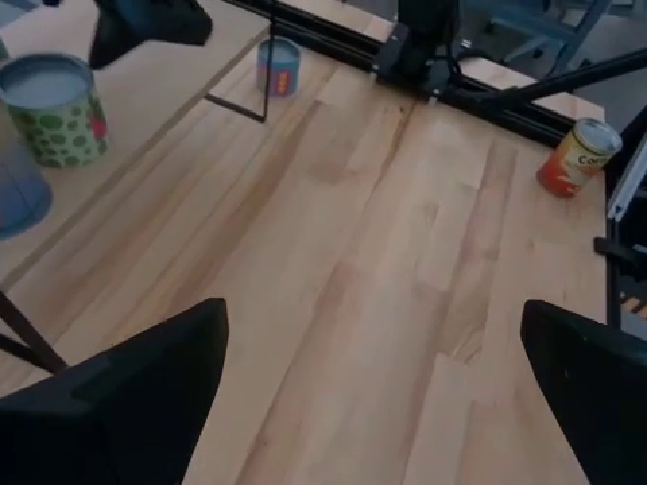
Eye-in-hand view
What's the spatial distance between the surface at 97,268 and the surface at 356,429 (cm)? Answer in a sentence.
The surface at 356,429 lies at a distance from the surface at 97,268 of about 31.1 centimetres.
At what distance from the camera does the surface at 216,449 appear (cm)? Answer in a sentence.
From the viewpoint of this photo, the surface at 216,449 is 38.7 centimetres away.
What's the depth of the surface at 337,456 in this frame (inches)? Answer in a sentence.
Measured from the camera, the surface at 337,456 is 15.7 inches away.
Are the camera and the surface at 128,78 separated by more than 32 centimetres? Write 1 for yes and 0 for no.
1
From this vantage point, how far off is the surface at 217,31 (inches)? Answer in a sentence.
In this image, the depth of the surface at 217,31 is roughly 18.9 inches.
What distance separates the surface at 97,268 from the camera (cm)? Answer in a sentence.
The distance between the lens and the surface at 97,268 is 46.4 centimetres.
